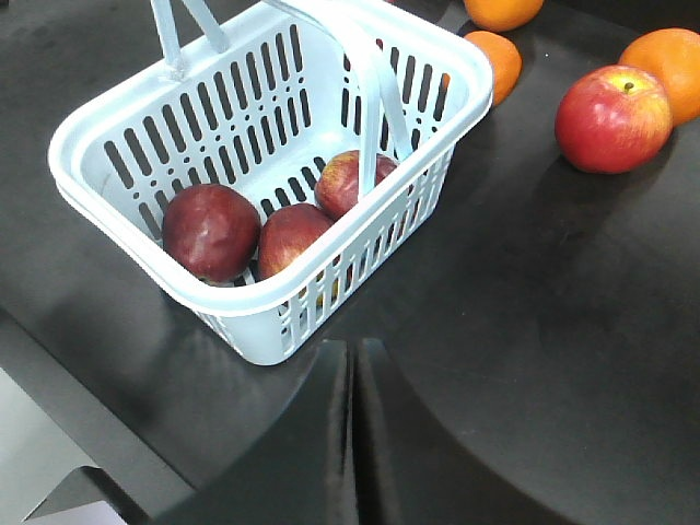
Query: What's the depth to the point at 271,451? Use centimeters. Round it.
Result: 8 cm
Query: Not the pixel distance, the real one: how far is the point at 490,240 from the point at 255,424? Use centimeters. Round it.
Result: 24 cm
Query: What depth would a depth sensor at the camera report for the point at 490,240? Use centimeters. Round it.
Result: 47 cm
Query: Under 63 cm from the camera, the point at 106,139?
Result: yes
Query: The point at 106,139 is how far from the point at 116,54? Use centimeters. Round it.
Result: 33 cm
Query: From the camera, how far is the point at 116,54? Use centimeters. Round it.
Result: 63 cm
